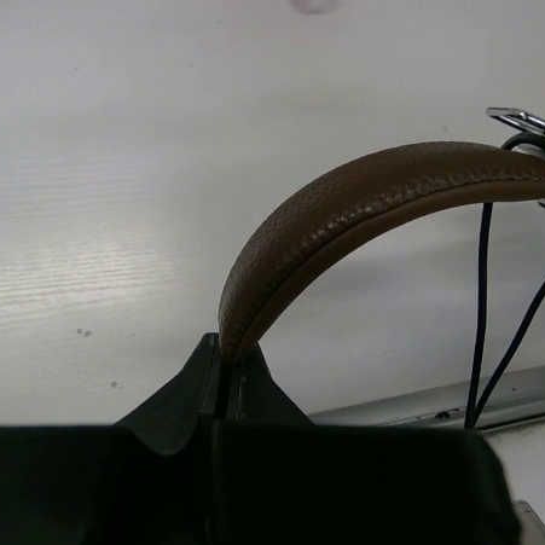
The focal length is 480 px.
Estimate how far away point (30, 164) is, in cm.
31.4
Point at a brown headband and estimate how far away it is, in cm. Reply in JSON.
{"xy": [389, 187], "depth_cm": 10.0}
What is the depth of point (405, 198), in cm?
10.0
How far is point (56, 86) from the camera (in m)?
0.318
